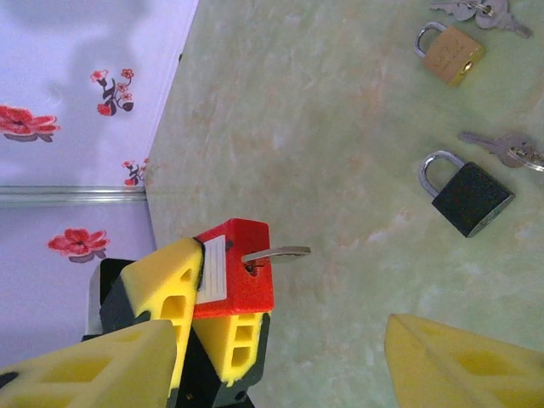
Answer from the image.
Prompt: Is the black padlock seen at (473, 197) inside a full-height crop that spans from the image's left edge to the gripper?
Response: No.

Prompt: If the robot must leave behind whichever item appears nearer the top of the photo, which of the black padlock seen at (473, 197) or the key seen at (495, 16) does it take?
Response: The black padlock.

Prompt: To centre the key seen at (495, 16), which direction would be counterproductive to pan, right or left?
Response: Left.

Prompt: Suppose the gripper picks items starting from the bottom of the frame and working up. Which of the black padlock seen at (473, 197) or the smaller brass padlock seen at (454, 53) does it pick second?
Response: The smaller brass padlock.

